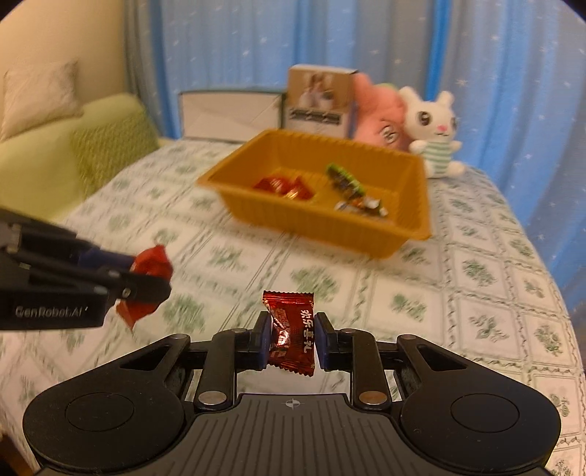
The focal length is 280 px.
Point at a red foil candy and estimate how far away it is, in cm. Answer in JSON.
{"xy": [292, 309], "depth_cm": 14.4}
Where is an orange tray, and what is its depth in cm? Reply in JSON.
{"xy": [393, 177], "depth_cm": 40.6}
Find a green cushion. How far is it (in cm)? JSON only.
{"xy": [102, 149], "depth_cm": 93.7}
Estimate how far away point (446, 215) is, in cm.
38.7
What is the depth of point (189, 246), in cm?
31.9
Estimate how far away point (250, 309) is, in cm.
25.3
